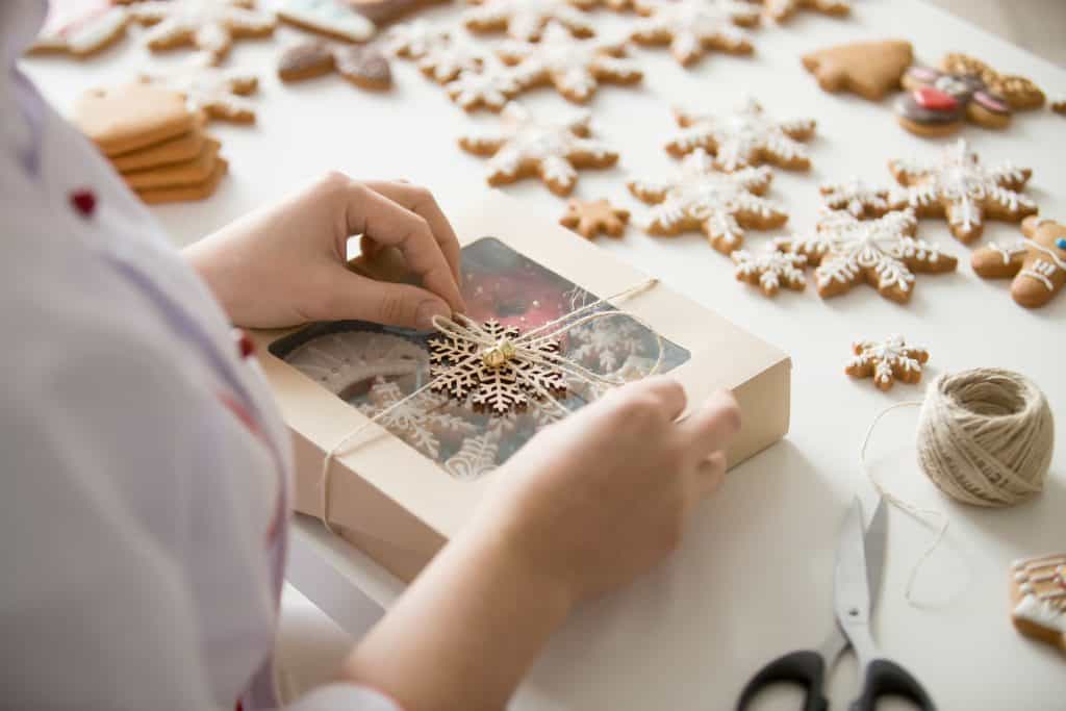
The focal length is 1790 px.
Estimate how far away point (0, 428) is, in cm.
62.7
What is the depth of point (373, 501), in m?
0.84
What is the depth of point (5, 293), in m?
0.63
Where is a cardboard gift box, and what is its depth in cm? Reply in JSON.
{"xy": [419, 473], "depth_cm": 84.5}
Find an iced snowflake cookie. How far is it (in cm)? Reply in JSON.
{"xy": [868, 254], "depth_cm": 101.8}
